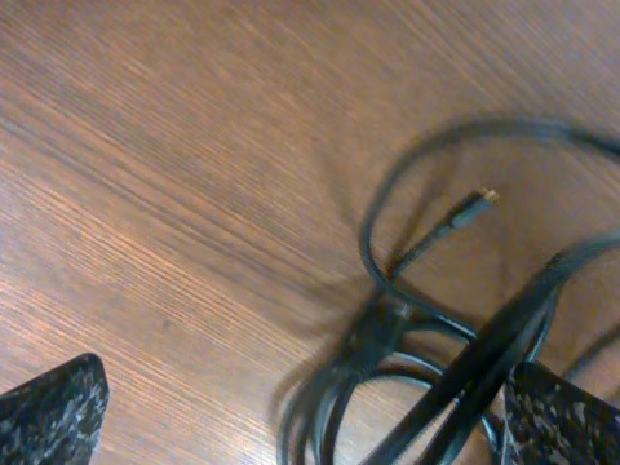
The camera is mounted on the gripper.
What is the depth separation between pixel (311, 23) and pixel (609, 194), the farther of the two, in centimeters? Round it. approx. 5 cm
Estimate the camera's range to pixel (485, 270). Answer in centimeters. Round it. approx. 25 cm
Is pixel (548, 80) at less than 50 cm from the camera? yes
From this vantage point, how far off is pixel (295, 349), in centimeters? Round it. approx. 23 cm
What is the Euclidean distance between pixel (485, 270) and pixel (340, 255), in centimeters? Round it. approx. 9 cm
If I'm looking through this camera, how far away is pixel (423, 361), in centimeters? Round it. approx. 24 cm
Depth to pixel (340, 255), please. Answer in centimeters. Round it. approx. 23 cm
